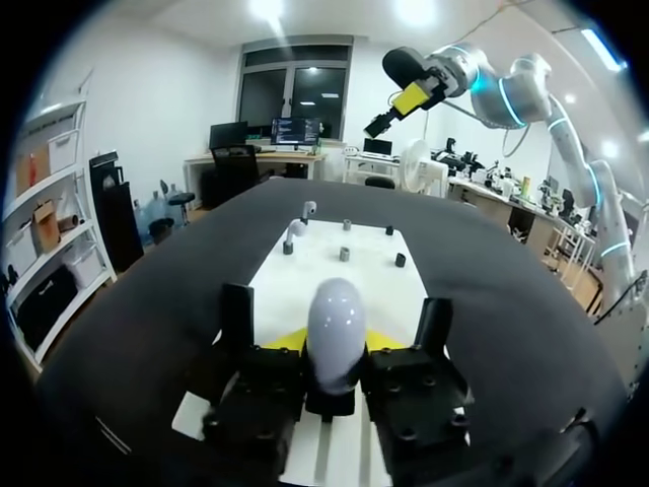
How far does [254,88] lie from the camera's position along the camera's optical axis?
7.717 ft

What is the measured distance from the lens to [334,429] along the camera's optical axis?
76 millimetres

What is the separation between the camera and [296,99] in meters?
2.413

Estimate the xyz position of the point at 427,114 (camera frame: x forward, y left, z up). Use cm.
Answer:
(212.0, -117.8, 169.4)

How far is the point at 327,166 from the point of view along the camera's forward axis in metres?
2.483

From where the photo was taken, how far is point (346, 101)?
2.254 metres

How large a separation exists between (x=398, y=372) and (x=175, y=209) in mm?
2502

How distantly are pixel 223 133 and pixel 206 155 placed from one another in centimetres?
35.4

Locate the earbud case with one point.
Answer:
[335,316]

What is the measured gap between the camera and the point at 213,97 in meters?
2.037

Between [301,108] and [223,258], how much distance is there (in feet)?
9.817

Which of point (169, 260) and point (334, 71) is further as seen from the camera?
point (334, 71)

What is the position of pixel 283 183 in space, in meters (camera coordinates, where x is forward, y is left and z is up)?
(0.581, 0.145, 0.187)

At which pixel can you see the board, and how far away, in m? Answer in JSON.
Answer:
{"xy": [370, 275], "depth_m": 0.200}

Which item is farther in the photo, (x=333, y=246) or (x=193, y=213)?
(x=193, y=213)

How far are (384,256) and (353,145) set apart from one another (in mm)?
2640

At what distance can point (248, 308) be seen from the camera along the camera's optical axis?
4.12 inches

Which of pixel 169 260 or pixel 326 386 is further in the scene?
pixel 169 260

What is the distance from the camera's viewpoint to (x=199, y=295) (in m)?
0.159
